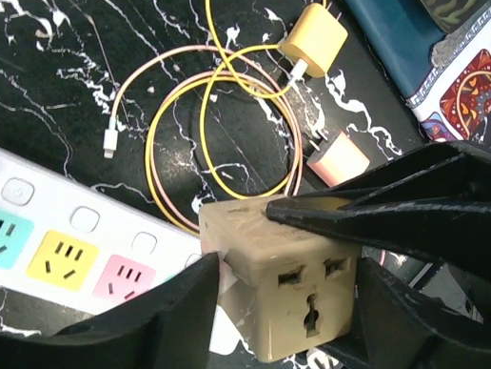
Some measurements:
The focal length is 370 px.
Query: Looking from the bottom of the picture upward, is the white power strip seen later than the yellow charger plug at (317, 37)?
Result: No.
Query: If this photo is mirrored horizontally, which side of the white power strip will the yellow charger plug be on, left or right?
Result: Left.
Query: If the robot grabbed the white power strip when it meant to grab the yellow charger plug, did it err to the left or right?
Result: Left.
